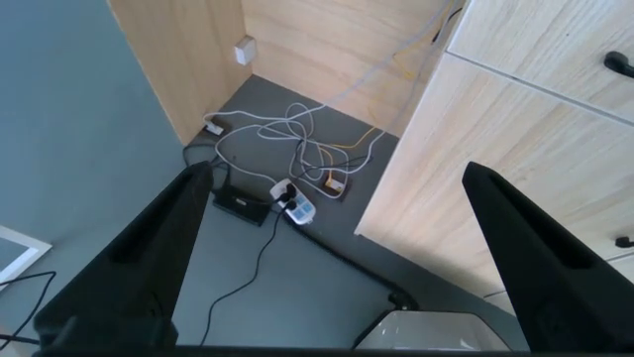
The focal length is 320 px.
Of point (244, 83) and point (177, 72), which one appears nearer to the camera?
point (177, 72)

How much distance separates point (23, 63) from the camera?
1.294 metres

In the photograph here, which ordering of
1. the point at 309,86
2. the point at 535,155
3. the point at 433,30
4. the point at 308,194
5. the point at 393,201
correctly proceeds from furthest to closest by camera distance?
the point at 309,86
the point at 308,194
the point at 433,30
the point at 393,201
the point at 535,155

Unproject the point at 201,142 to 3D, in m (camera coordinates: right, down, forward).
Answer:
(-0.417, -0.145, 1.190)

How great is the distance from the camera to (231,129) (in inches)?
48.14

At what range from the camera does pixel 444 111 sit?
0.532 m

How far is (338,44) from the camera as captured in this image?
1.067 m

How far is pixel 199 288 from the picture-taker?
0.971 meters

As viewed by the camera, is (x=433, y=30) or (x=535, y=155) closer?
(x=535, y=155)

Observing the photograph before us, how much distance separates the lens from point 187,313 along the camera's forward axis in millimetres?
936

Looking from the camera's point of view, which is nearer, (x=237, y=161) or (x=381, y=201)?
(x=381, y=201)

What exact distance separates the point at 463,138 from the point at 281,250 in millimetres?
668

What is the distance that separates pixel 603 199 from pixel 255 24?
109.5cm

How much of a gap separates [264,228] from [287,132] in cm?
37.7

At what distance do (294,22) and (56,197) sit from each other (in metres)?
0.951

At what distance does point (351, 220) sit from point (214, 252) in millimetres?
449

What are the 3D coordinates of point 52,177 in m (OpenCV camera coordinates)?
(-0.871, -0.018, 1.085)

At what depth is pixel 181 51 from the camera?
979 millimetres

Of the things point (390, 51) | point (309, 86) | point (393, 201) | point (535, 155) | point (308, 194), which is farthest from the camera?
point (309, 86)

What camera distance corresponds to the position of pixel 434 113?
1.780 feet

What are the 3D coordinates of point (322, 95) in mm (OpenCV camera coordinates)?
(20, -334, 1273)

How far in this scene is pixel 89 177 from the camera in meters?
1.097

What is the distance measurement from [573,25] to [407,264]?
0.811 m
